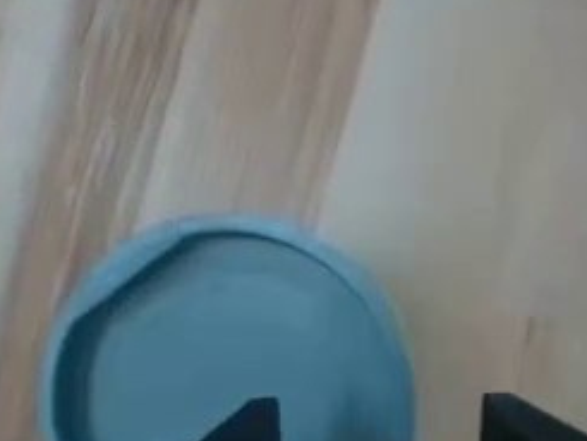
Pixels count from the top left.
range the silver-topped can at pixel column 224, row 331 to the surface at column 552, row 17: 12.0 centimeters.
camera-to-surface at column 1, row 228 distance: 21.9 centimeters.
camera-to-silver-topped can at pixel column 224, row 331 distance: 14.5 centimeters.
straight-line distance the surface at column 252, row 49 to the surface at column 180, row 109: 2.5 centimeters.
z offset the surface at column 180, row 109 from the surface at column 269, row 382: 7.0 centimeters.
sensor-to-surface at column 552, row 17 distance: 20.1 centimeters.
